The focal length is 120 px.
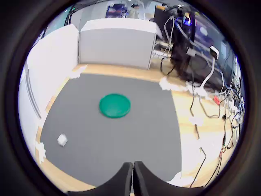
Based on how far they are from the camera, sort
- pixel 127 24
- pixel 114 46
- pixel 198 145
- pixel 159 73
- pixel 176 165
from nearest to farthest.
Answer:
pixel 176 165, pixel 198 145, pixel 127 24, pixel 114 46, pixel 159 73

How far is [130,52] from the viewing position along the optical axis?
44.8cm

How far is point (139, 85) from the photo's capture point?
0.398m

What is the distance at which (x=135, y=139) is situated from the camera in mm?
252

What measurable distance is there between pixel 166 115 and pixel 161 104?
0.042 metres

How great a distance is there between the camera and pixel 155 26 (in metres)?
0.372

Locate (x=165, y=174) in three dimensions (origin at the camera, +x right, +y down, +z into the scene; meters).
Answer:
(0.074, 0.161, 0.187)

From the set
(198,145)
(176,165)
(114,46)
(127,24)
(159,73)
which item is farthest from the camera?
(159,73)

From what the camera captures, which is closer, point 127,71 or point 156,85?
point 156,85

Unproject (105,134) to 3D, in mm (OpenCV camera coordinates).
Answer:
(-60, 76, 251)

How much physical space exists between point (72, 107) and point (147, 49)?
1.182 feet

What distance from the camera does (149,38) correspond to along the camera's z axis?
0.386 metres

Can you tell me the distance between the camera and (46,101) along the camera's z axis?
27.0cm

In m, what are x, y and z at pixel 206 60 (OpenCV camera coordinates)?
(0.345, -0.191, 0.370)

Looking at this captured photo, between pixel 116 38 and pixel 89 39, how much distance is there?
0.127 m

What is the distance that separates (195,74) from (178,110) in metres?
0.244

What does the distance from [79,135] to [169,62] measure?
592mm

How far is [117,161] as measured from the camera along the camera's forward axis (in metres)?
0.206

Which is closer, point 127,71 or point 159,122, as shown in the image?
point 159,122

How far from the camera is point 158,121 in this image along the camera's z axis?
295 mm

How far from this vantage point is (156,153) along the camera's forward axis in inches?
8.98

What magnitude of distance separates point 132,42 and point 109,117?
312 mm

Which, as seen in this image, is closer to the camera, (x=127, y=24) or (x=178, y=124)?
(x=178, y=124)
